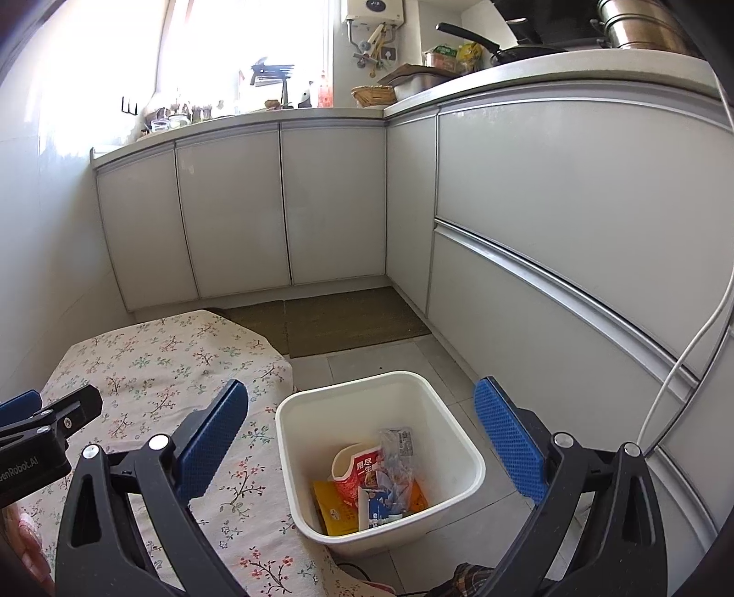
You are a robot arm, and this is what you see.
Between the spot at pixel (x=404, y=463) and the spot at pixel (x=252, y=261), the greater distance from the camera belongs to the spot at pixel (x=252, y=261).
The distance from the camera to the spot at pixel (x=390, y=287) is 50 inches.
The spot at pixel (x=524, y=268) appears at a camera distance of 18 inches.
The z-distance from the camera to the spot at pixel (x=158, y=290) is 38 inches.
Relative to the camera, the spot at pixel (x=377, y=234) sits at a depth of 45 inches.
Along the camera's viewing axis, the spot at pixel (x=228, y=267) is 40 inches out.
